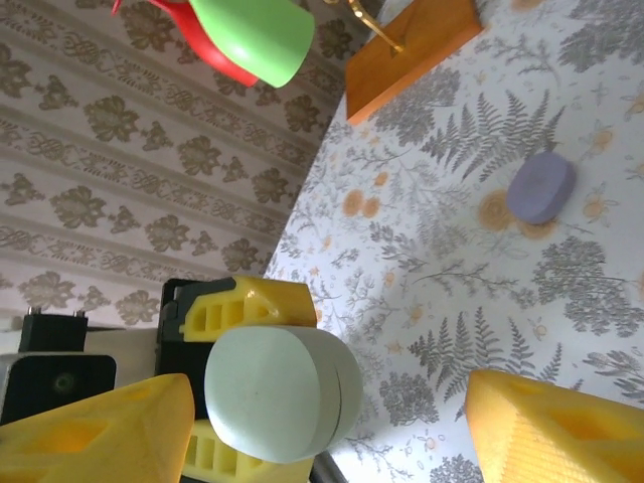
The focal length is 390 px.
Any idea how wide the lilac case is? No need to be exact. Tell me briefly.
Answer: The lilac case: about 44 millimetres.
What's the distance from my viewpoint to the lilac case? No need to be exact. Tell me briefly.
Answer: 316 millimetres.
